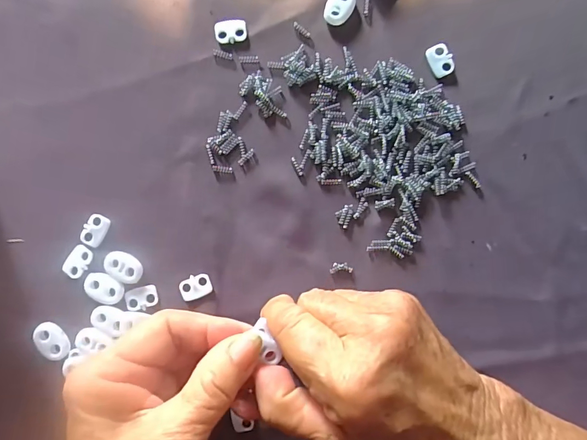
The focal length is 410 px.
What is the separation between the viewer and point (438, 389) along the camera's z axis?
0.551ft

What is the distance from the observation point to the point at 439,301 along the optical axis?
0.793 feet

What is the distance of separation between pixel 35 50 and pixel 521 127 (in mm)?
289

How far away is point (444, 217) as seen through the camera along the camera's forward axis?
24.3cm

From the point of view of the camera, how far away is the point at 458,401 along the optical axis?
0.563ft

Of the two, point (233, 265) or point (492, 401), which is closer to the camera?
point (492, 401)

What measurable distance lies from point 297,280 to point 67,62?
0.605 feet

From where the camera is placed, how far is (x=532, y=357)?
0.245m

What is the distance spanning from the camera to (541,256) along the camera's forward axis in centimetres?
24.1

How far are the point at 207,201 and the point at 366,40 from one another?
0.134 meters

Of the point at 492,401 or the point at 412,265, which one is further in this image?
the point at 412,265

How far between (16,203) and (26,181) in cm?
1.4

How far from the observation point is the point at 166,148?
239 millimetres

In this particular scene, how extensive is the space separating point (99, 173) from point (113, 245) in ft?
0.140

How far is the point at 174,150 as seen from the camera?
23.9 cm

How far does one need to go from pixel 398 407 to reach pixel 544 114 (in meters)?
0.195

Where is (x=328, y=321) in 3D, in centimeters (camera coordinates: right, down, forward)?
(1.6, 4.5, 18.0)

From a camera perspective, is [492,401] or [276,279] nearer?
[492,401]

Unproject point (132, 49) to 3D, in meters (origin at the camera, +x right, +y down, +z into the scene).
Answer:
(-0.095, -0.100, 0.240)

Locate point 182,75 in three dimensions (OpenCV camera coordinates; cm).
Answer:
(-6.6, -8.5, 24.1)

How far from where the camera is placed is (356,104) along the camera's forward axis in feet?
0.793
